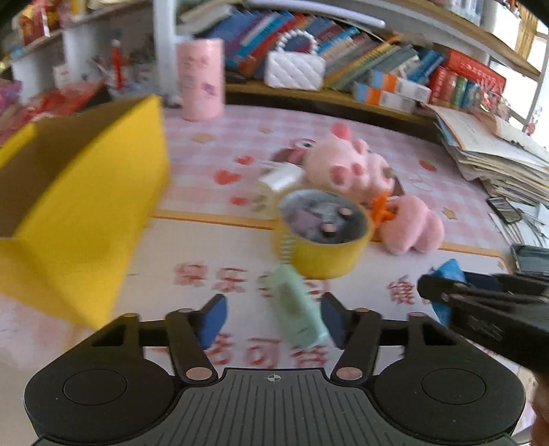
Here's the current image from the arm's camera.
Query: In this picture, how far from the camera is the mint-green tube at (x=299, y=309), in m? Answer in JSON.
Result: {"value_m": 0.184}
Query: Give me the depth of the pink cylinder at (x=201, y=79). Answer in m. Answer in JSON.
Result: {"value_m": 0.387}
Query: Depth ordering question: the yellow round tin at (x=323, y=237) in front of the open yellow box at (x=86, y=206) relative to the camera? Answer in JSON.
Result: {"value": false}
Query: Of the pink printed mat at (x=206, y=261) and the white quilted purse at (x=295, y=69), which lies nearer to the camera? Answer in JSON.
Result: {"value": "pink printed mat"}
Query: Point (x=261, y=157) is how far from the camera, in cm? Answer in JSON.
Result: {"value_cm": 36.5}
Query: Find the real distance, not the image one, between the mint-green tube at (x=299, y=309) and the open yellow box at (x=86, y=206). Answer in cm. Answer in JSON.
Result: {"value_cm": 17.5}
